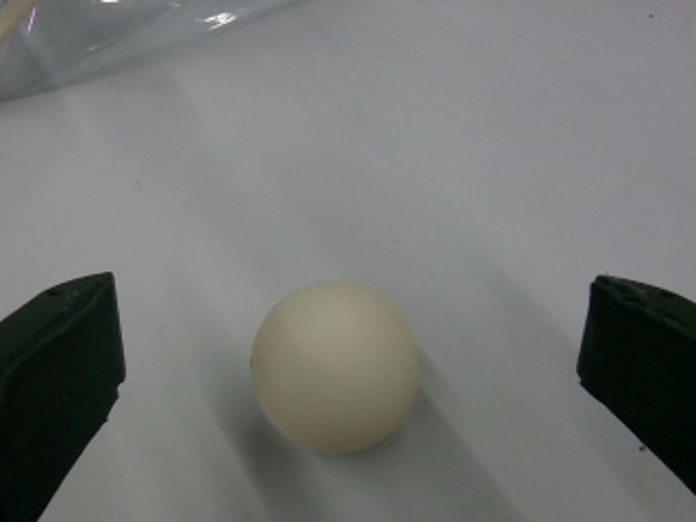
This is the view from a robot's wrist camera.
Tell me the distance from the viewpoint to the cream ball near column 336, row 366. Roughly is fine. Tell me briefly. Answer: I'd estimate 0.09 metres.
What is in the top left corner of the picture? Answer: It is a piece of clear, shiny plastic, which looks like part of a bag.
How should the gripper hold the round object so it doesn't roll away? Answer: Close evenly around its middle.
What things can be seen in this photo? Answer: There is a cream ball on a white surface, some clear plastic, and two dark gripper fingers.
